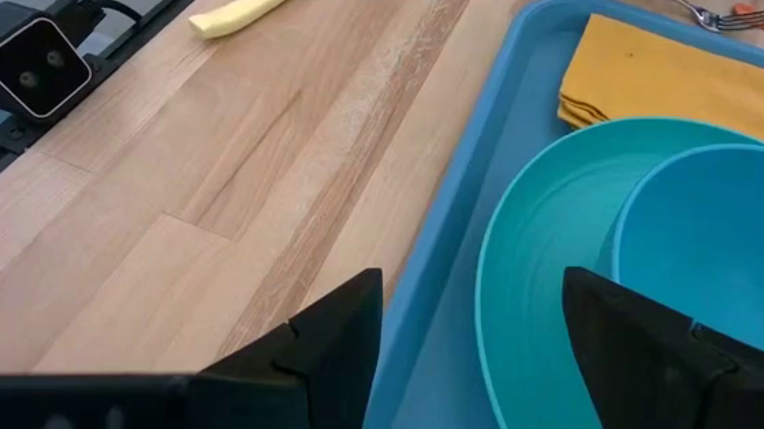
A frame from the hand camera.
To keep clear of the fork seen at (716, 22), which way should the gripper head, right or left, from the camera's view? left
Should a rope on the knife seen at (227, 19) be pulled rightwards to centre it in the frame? yes
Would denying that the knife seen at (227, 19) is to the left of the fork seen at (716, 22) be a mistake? yes
